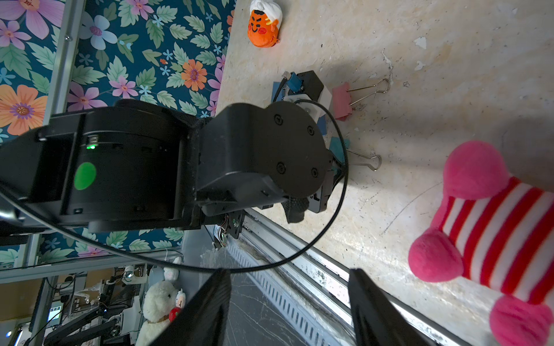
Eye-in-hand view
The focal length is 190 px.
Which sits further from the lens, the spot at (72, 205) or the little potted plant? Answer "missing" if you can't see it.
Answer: missing
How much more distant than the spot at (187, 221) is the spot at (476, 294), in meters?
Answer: 0.043 metres
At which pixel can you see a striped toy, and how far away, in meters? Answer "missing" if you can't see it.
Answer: (492, 221), 0.137 metres
